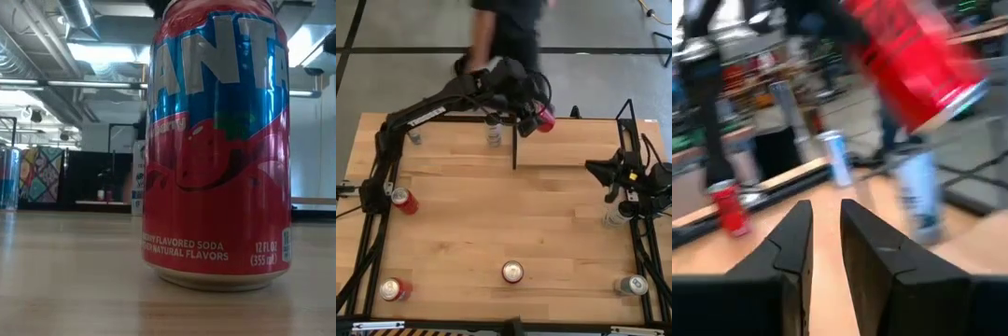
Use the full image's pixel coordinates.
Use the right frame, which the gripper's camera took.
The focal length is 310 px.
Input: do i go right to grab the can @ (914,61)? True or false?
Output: True
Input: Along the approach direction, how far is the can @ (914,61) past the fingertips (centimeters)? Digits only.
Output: 14.0
